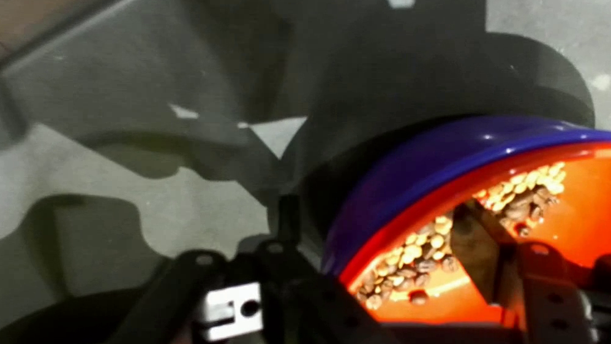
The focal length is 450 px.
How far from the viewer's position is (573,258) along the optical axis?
21.1cm

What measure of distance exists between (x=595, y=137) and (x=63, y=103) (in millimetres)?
164

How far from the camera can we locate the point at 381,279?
0.661 feet

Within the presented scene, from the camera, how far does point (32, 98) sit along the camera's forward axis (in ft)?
0.453

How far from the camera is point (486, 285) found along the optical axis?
14.1 cm

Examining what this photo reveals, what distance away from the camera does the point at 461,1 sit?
152 mm

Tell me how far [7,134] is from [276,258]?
3.87 inches

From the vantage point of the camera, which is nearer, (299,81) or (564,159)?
(564,159)

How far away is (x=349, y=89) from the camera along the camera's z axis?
0.532 ft

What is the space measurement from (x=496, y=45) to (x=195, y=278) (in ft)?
0.439

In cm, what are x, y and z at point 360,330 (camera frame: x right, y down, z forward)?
(1.0, 3.0, 8.5)

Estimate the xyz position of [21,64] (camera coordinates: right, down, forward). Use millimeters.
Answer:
(-84, -32, 132)

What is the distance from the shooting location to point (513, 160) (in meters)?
0.133

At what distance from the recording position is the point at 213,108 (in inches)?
6.05

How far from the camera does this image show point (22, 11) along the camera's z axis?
0.124m

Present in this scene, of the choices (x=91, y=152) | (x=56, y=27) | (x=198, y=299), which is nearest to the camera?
(x=198, y=299)

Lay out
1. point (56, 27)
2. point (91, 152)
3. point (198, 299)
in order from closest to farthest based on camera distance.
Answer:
point (198, 299) → point (56, 27) → point (91, 152)

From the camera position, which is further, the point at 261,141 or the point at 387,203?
the point at 261,141

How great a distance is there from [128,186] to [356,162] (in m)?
0.088

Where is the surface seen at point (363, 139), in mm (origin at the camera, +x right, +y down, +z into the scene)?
(23, -13, 177)

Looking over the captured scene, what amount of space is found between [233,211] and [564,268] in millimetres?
117

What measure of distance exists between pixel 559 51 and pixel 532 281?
0.361 feet
